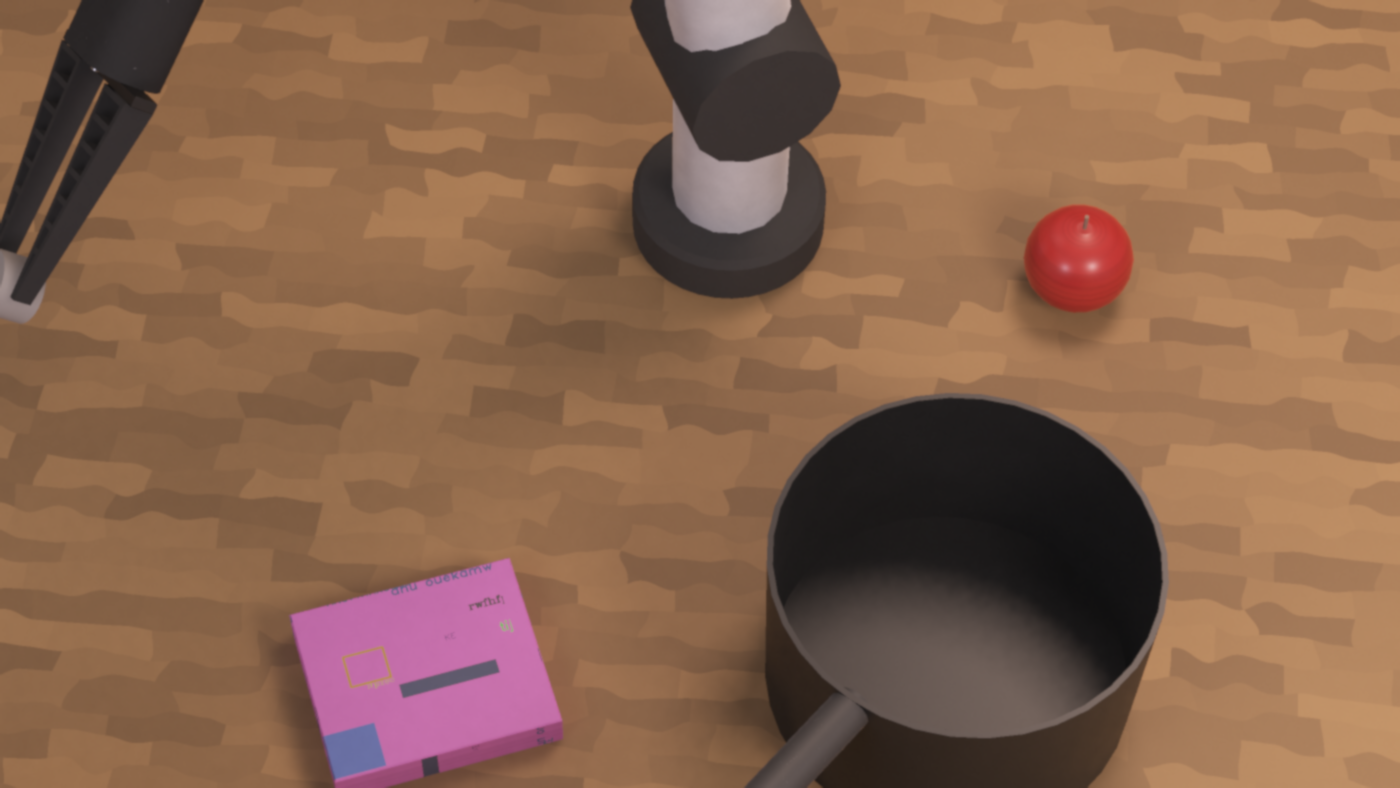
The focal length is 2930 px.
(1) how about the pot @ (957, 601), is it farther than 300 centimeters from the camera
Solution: no
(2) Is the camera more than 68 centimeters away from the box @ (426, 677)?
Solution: yes
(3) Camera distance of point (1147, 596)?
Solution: That's 149 centimeters.
